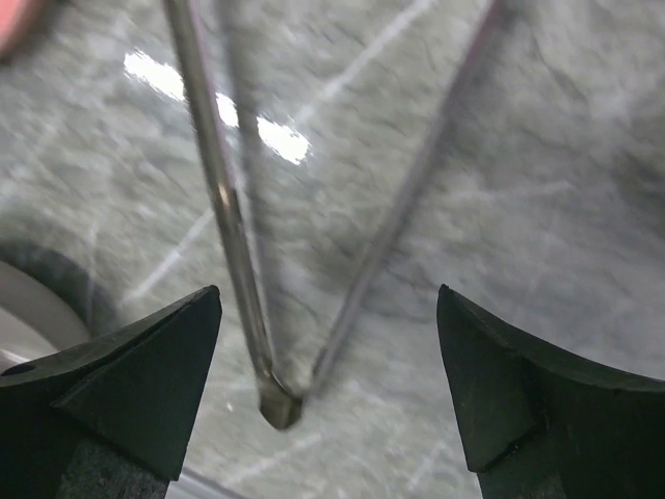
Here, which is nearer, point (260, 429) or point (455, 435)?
point (455, 435)

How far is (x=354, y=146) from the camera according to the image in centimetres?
16.1

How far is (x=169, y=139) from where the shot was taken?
17.5 cm

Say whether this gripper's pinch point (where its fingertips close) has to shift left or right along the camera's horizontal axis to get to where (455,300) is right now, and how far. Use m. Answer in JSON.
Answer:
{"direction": "right", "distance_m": 0.041}

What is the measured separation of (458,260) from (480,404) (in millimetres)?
79

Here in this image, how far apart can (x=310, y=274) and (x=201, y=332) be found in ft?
0.221

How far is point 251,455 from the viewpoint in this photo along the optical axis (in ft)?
0.823

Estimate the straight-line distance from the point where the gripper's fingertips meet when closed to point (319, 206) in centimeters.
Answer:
4.4

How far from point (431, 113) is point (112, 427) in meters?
0.135

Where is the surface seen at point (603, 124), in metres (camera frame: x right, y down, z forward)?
(0.091, -0.043, 0.140)

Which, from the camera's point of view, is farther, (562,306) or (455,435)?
(455,435)

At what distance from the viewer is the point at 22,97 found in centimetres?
18.1

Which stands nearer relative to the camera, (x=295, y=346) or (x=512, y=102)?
(x=512, y=102)

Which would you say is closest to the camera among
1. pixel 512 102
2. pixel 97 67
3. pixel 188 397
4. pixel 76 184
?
pixel 188 397

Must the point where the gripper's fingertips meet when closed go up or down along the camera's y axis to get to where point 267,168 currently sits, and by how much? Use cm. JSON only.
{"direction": "up", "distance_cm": 5.1}

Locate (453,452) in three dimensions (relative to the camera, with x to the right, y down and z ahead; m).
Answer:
(0.060, 0.110, 0.216)

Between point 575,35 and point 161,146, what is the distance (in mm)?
163

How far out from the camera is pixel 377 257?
17.8 cm

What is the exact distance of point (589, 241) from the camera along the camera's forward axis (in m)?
0.157

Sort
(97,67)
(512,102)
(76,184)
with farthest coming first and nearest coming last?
(76,184), (97,67), (512,102)

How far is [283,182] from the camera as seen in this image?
0.173 meters

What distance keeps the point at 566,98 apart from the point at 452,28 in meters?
0.046

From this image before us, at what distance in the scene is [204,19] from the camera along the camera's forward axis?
15.2cm

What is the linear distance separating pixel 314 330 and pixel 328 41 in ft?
0.419

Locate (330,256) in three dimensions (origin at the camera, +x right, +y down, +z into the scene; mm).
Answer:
(-4, 4, 183)

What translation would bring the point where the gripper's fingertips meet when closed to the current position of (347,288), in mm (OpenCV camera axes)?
(9, 0, 39)

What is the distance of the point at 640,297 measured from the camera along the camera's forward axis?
0.532 ft
